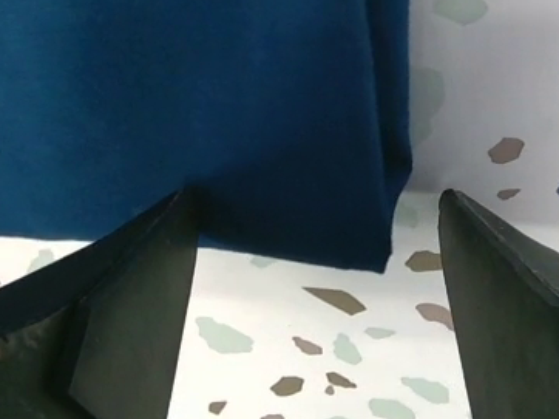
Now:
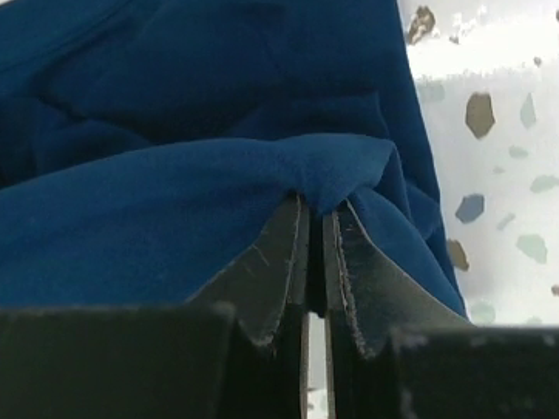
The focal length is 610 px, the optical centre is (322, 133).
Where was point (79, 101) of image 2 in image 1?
out of view
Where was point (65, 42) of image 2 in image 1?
out of view
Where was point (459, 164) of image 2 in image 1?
out of view
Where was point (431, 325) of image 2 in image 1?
on the gripper
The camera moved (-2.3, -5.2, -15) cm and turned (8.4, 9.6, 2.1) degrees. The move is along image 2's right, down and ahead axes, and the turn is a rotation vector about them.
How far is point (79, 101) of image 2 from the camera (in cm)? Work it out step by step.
In image 1: out of view, so can't triangulate
Estimated depth ≈ 25.3 cm
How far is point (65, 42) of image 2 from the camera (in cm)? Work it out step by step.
In image 1: out of view, so can't triangulate
Estimated depth ≈ 24.3 cm
